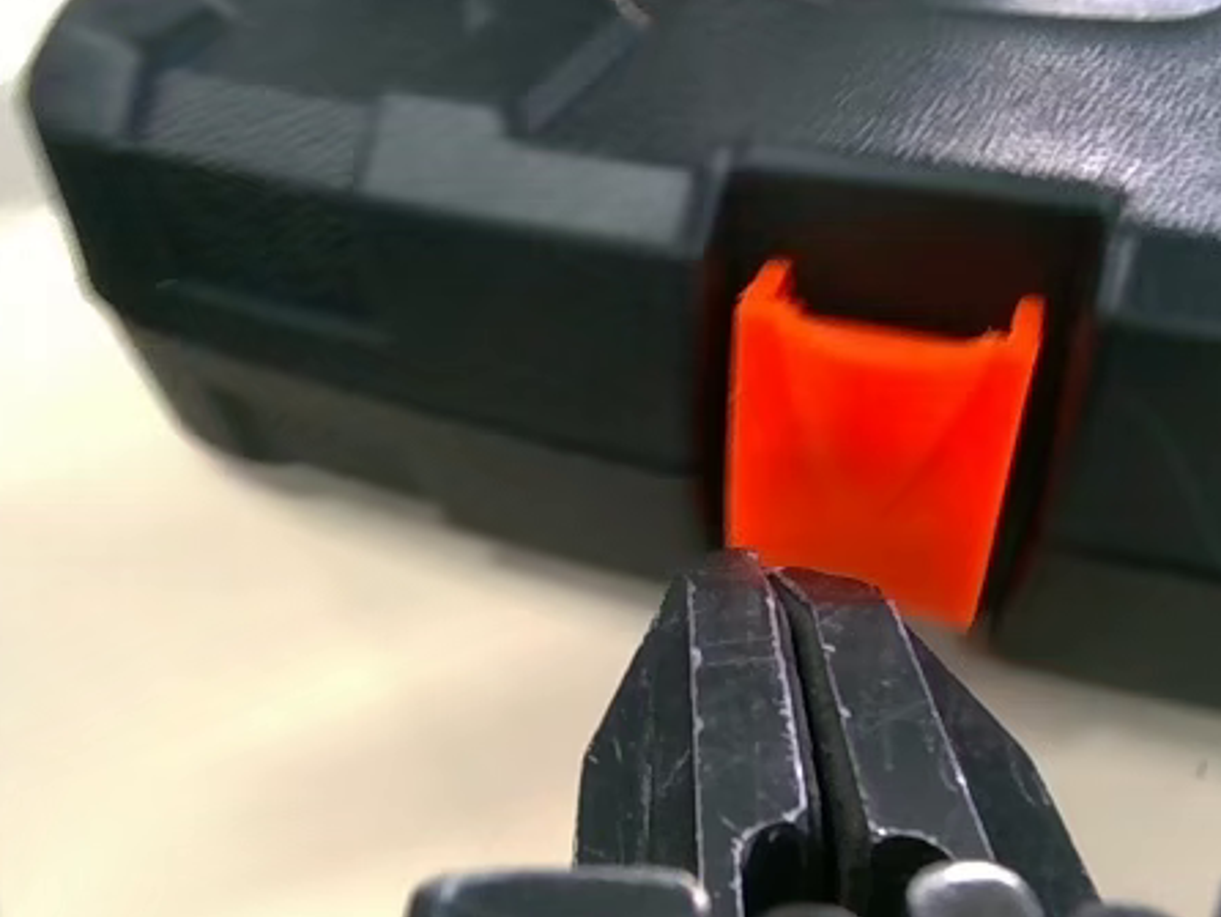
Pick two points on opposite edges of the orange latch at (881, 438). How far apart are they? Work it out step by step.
Actual size ≈ 2.9 cm
Edges: (726, 406), (1013, 466)
Size in the image = √((1013 - 726)² + (466 - 406)²) = 293 px
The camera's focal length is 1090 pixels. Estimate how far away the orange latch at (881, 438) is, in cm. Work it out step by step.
Depth = focal length × actual size / size in the image = 1090 × 2.9 / 293 = 10.8 cm
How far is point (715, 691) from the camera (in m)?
0.07
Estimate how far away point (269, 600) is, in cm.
15.4
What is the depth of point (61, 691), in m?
0.14
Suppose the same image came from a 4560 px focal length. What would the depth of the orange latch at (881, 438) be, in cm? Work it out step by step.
Depth = focal length × actual size / size in the image = 4560 × 2.9 / 293 = 45.1 cm
